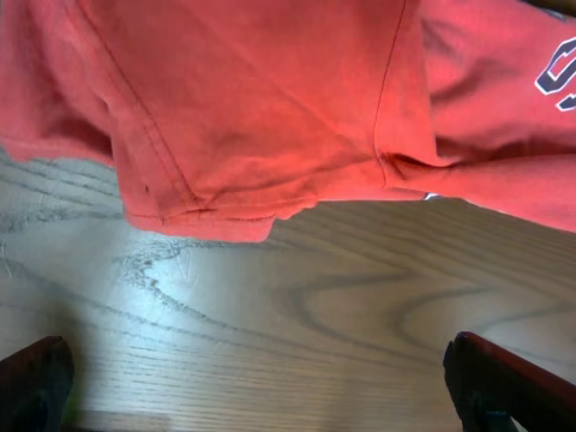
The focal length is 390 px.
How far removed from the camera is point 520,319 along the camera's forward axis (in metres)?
0.377

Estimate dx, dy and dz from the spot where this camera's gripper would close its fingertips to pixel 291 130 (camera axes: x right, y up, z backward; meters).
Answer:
(0.009, 0.077, -0.101)

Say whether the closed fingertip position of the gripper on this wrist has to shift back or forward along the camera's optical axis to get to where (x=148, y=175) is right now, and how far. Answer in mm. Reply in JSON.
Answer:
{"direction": "forward", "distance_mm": 102}

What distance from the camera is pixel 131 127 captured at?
0.187 meters

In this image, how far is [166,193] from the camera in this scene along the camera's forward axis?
0.200 m

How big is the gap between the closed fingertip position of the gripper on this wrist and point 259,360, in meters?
0.224

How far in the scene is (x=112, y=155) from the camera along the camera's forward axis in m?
0.195

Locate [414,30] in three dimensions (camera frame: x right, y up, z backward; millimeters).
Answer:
(59, 87, -186)

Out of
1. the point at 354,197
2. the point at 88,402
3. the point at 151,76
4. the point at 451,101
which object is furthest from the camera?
the point at 88,402

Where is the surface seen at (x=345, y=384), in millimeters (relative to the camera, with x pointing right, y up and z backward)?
(49, -148, -345)

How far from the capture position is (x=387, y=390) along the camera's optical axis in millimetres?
365

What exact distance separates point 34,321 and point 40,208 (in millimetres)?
79

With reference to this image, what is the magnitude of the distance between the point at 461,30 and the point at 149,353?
29.2 cm

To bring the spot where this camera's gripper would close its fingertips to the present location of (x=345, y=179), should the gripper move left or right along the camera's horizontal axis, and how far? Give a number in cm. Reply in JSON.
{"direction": "right", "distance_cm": 3.8}

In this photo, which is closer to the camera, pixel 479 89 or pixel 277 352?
pixel 479 89

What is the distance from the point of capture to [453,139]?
25.3 centimetres

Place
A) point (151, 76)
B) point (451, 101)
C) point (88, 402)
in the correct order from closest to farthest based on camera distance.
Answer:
point (151, 76) → point (451, 101) → point (88, 402)

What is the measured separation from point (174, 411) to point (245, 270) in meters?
0.136

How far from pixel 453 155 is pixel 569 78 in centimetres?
9.5

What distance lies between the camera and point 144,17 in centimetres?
17.5

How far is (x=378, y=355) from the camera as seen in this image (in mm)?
342

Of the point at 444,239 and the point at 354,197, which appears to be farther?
the point at 444,239

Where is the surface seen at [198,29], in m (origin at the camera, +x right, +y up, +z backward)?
(-0.041, 0.085, -0.175)

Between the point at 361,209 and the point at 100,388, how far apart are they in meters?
0.227

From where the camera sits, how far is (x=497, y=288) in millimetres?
348

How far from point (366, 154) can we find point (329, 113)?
3.2 centimetres

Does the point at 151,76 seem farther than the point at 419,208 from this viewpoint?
No
